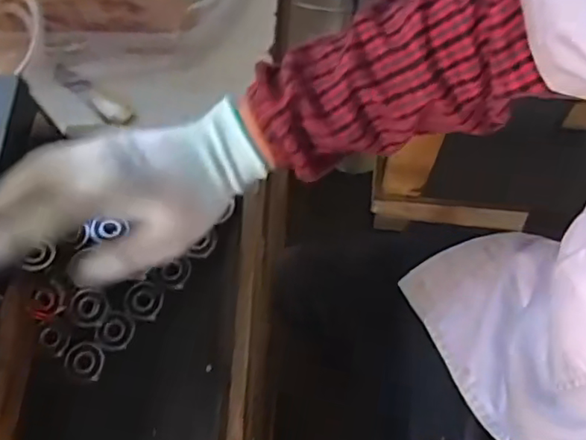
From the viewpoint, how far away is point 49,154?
1.249ft

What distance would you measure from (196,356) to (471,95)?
338 mm

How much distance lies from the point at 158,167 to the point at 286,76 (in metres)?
0.103

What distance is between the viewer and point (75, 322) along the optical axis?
1.535ft

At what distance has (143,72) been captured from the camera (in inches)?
23.07

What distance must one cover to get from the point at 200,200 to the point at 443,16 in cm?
19.4

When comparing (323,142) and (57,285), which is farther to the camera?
(57,285)

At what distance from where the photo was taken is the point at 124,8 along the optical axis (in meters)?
0.525

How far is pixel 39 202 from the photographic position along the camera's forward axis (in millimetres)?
353

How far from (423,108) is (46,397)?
38.0 cm

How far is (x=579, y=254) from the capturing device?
0.291 metres

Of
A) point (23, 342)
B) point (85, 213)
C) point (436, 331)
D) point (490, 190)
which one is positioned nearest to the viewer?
point (85, 213)

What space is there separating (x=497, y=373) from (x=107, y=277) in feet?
0.970

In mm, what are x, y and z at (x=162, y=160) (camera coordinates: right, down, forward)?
(-84, -38, 383)

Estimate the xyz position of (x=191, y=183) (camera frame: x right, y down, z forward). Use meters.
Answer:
(-0.066, -0.024, 0.389)

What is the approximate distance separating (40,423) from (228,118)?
0.292m

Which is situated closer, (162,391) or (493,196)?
(162,391)

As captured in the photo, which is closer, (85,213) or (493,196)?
(85,213)

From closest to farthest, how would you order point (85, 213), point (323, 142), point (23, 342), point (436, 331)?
point (85, 213) → point (323, 142) → point (23, 342) → point (436, 331)

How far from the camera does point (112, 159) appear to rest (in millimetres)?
373

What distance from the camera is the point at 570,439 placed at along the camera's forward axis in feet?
1.000

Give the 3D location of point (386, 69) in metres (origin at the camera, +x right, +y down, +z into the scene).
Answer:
(0.061, -0.098, 0.387)

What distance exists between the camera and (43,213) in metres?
0.354
